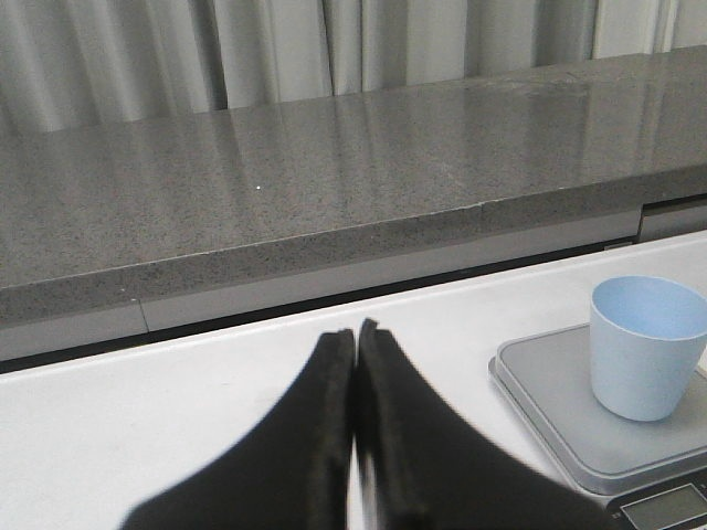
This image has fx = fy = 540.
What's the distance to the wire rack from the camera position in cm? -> not in frame
